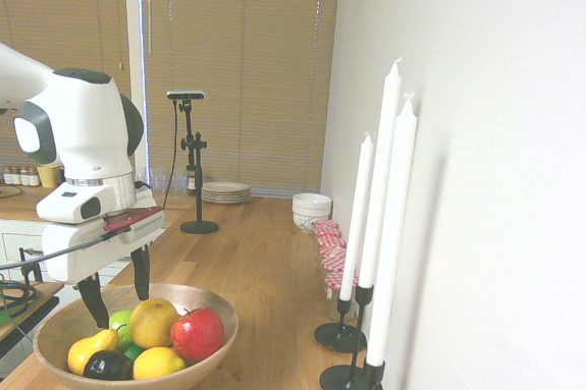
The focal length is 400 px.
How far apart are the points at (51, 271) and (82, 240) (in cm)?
5.2
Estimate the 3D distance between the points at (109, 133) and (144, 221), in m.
0.16
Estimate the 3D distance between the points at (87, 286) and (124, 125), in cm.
22.2
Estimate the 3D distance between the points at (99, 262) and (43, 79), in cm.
35.1
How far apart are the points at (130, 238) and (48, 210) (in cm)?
13.1
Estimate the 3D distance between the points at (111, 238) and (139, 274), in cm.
10.0
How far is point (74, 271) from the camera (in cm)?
50.5
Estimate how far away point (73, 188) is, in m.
0.51
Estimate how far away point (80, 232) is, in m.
0.50
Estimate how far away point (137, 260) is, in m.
0.63
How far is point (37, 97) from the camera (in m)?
0.53
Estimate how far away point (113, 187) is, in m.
0.52
